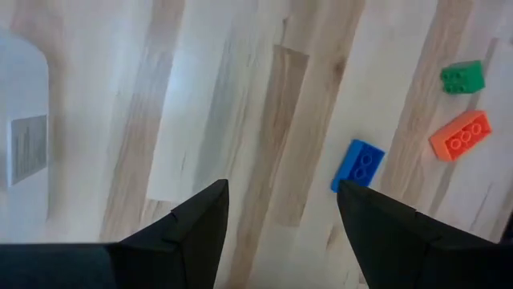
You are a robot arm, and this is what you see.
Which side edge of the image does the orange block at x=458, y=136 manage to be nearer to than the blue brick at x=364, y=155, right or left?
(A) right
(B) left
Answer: A
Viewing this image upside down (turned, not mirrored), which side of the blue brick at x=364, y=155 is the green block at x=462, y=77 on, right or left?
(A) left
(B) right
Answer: A
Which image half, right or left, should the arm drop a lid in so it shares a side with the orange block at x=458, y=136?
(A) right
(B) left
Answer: A
